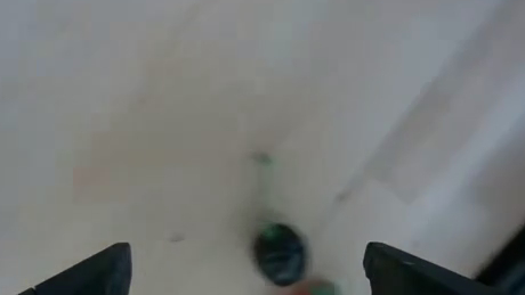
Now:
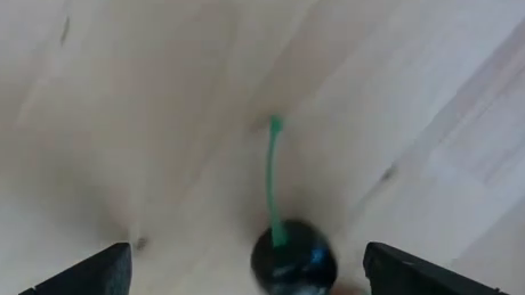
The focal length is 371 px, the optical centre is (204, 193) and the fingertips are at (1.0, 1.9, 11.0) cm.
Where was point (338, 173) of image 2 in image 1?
[308, 193]
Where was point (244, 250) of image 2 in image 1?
[244, 247]
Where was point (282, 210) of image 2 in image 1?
[271, 217]
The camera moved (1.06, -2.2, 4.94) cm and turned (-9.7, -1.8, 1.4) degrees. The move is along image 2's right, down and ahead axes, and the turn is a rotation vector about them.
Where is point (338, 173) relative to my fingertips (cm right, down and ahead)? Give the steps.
Match in image 1: (308, 193)
Lens distortion: small
With the camera's turn undone = (308, 193) rotated by (9.7, 1.8, -1.4) degrees = (322, 127)
Disparity in y = 127 - 173 = -46 px
Pixels from centre = 127 - 193 = -66 px
Depth = (focal length * move down - pixels from centre * move ahead) / disparity = (371 * (-2.2) - (-66) * 4.94) / (-46) = (-816.2 - (-326.04)) / (-46) = -490.16 / (-46) = 10.7 cm
Right of the camera = (x - centre x) * depth / focal length = (338 - 204) * 10.7 / 371 = 3.9 cm
Down from the camera = (y - centre y) * depth / focal length = (173 - 193) * 10.7 / 371 = -0.6 cm
From the fingertips = (right, down, depth) - fingertips = (3.9, -0.6, 10.7) - (1.0, 1.9, 11.0) = (2.9, -2.5, -0.3) cm
Is that point where the fingertips would close? no
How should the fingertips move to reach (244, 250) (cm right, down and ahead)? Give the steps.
Match in image 1: (244, 247)
Lens distortion: small
With the camera's turn undone = (244, 247) rotated by (9.7, 1.8, -1.4) degrees = (256, 183)
Disparity in y = 183 - 250 = -67 px
Pixels from centre = 183 - 193 = -10 px
Depth = (focal length * move down - pixels from centre * move ahead) / disparity = (371 * (-2.2) - (-10) * 4.94) / (-67) = (-816.2 - (-49.4)) / (-67) = -766.8 / (-67) = 11.4 cm
Right of the camera = (x - centre x) * depth / focal length = (244 - 204) * 11.4 / 371 = 1.2 cm
Down from the camera = (y - centre y) * depth / focal length = (250 - 193) * 11.4 / 371 = 1.8 cm
From the fingertips = (right, down, depth) - fingertips = (1.2, 1.8, 11.4) - (1.0, 1.9, 11.0) = (0.2, -0.1, 0.4) cm
Is that point where the fingertips would close? yes
